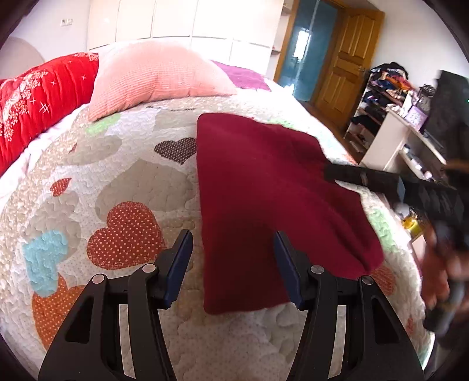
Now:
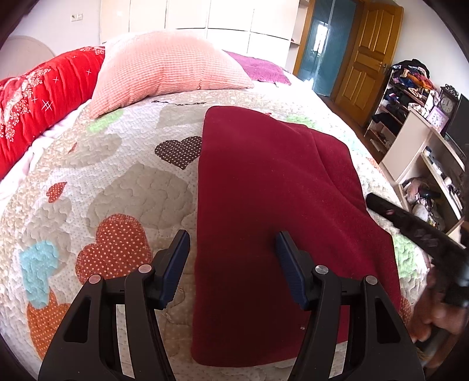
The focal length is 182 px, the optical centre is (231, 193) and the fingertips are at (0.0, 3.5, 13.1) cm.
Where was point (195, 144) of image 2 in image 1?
[190, 143]
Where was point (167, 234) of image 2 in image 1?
[173, 215]
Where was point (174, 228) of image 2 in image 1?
[179, 210]
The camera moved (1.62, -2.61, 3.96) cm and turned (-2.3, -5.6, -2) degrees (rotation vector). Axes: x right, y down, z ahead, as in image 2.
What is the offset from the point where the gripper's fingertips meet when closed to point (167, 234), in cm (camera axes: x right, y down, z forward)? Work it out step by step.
Match in image 1: (173, 215)
Lens distortion: small
Corrected for the turn = (173, 215) rotated by (2.3, 5.6, 2) degrees = (192, 205)
Shift in y = 205 - 234 = -29 px
Pixels from centre = 205 - 193 = 12 px
Depth = (focal length * move down - pixels from centre * move ahead) / shift = (182 * (-2.61) - 12 * 3.96) / (-29) = (-475.02 - 47.52) / (-29) = -522.54 / (-29) = 18.0 cm
Right of the camera ≈ -6.8 cm
Down from the camera ≈ 4.4 cm
Offset = (right, down, depth) - fingertips = (-6.8, 4.4, 18.0) - (0.0, 3.5, 13.1) = (-6.8, 0.9, 4.9) cm
Between the fingers? no
